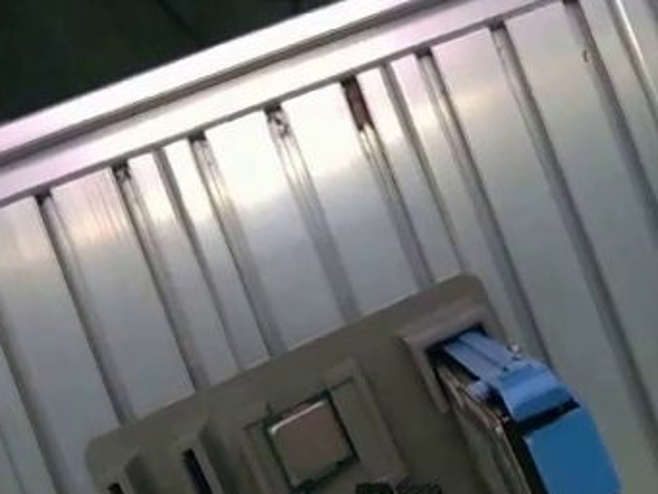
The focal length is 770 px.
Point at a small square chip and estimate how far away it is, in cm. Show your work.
Location: (301, 439)
Edges: (293, 410), (326, 475)
Span in the image = sqrt((326 - 293)^2 + (475 - 410)^2) = 73 px
Real span: about 3.5 cm
Distance = focal length * real span / span in the image = 770 * 3.5 / 73 = 36.9 cm
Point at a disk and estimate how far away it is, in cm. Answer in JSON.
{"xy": [527, 427], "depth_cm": 22.1}
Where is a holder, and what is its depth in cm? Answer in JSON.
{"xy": [217, 448], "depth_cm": 36.0}
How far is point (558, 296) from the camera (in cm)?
38.2
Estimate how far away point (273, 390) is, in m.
0.36
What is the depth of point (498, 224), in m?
0.38
